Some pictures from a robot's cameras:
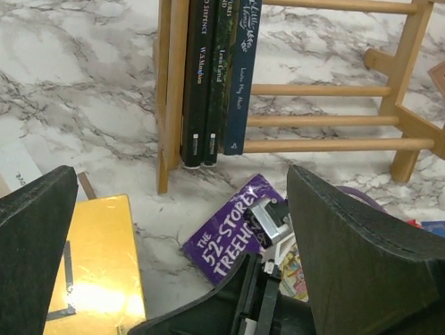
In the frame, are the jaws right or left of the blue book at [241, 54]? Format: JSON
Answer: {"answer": "left"}
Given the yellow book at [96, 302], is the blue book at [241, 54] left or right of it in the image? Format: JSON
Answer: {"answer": "right"}
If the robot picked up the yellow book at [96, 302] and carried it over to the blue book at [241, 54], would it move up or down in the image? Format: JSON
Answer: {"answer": "up"}
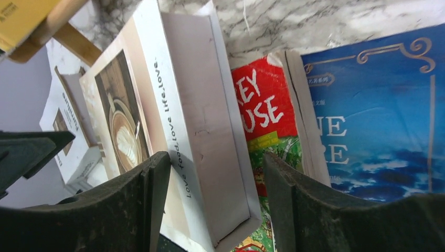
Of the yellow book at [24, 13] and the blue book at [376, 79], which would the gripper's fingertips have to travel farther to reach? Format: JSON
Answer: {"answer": "yellow book"}
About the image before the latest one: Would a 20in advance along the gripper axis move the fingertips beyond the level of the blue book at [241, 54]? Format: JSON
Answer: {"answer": true}
